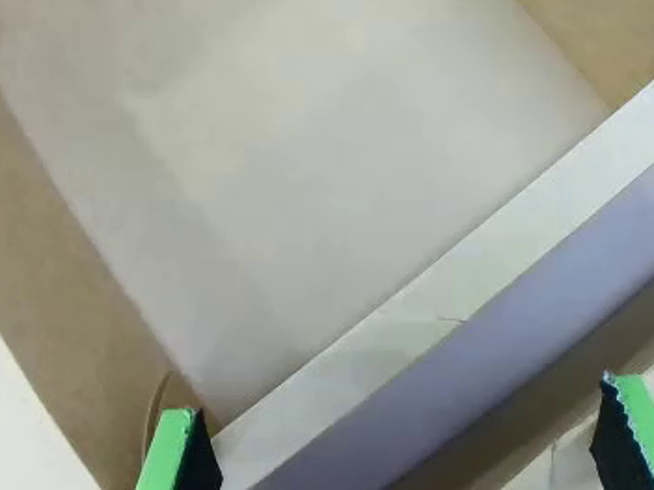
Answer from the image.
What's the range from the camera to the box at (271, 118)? 25.0 cm
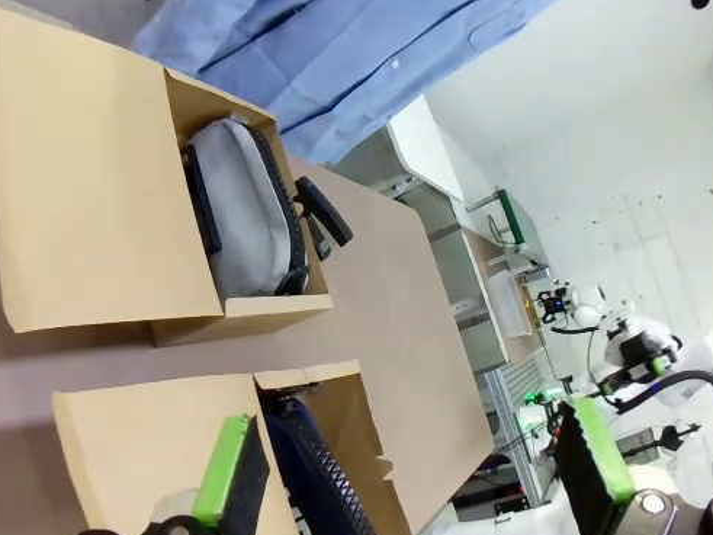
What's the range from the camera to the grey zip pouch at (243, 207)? 49.5 cm
